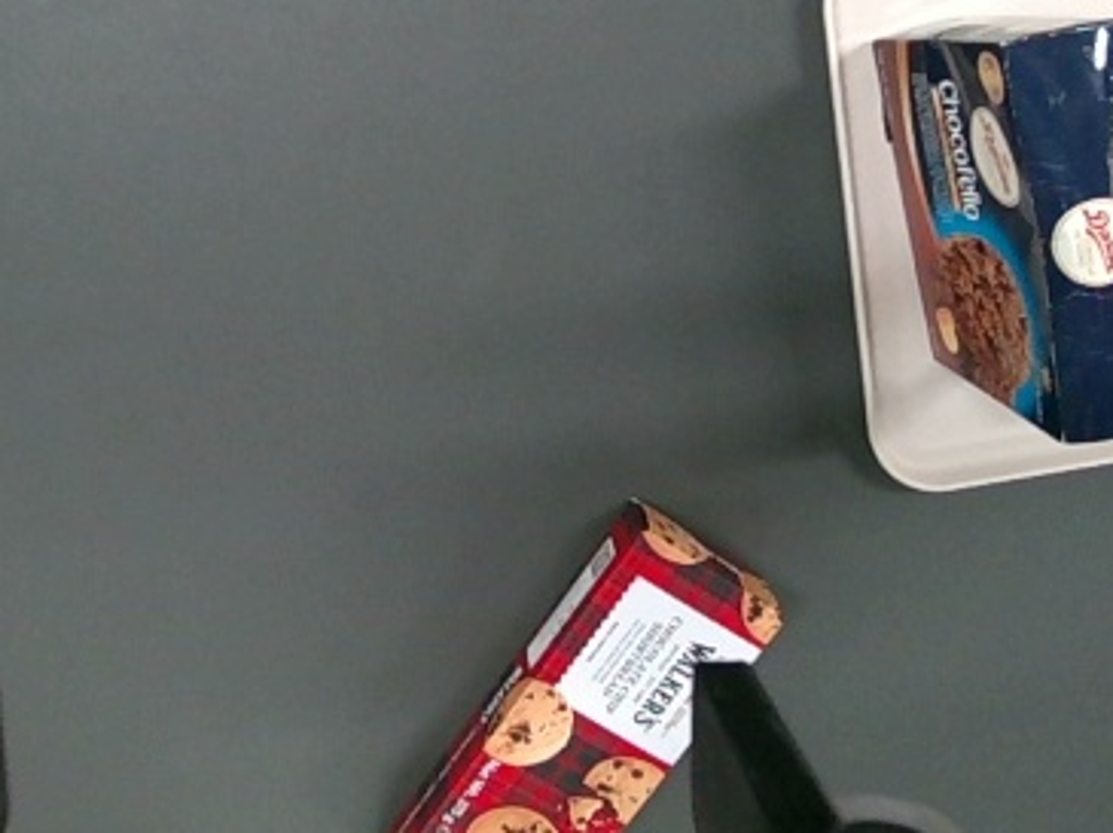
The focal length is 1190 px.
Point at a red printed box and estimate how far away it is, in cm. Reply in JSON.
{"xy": [574, 742], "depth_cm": 55.0}
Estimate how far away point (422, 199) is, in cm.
53.9
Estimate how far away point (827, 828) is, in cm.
11.1
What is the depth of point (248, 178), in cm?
53.7
